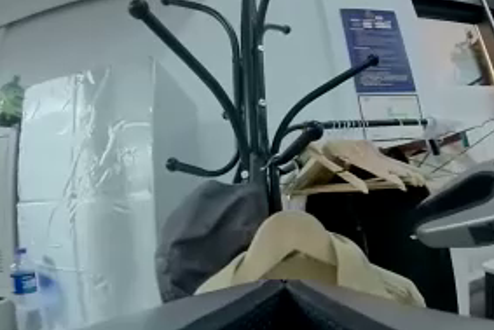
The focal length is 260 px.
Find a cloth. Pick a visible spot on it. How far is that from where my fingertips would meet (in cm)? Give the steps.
Where the fingertips would meet: pixel (295, 274), depth: about 11.0 cm
Cloth: pixel (215, 220), depth: about 27.6 cm
Forward = object depth - fingertip depth = 27.6 - 11.0 = 16.6 cm
Right of the fingertips: about -7.4 cm
Down from the fingertips: about 2.0 cm
Straight-line distance = sqrt(forward^2 + right^2 + down^2) = sqrt(16.6^2 + (-7.4)^2 + 2.0^2) = 18.3 cm
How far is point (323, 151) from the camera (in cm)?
83.0
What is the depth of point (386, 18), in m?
1.171
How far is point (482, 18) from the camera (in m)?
1.607
